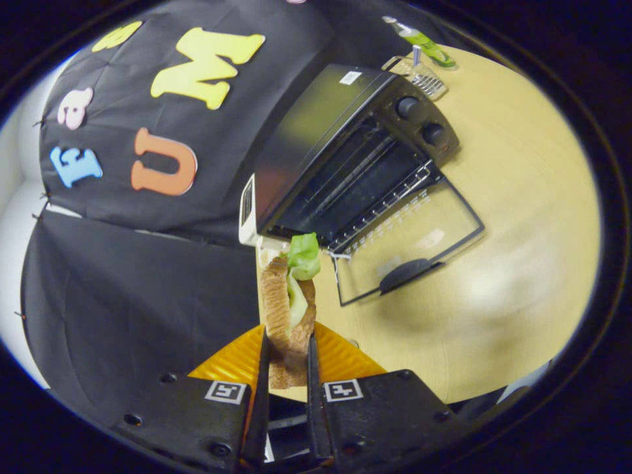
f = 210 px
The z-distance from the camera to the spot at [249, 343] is 0.103 metres.
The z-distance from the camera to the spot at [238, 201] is 0.742 metres.
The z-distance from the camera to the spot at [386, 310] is 0.334 metres.
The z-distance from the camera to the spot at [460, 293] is 0.243 metres.
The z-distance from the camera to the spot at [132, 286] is 0.641 metres.
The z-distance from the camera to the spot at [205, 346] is 0.761 metres.
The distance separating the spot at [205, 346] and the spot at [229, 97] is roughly 1.146 metres.
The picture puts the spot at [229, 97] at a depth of 0.450 metres.
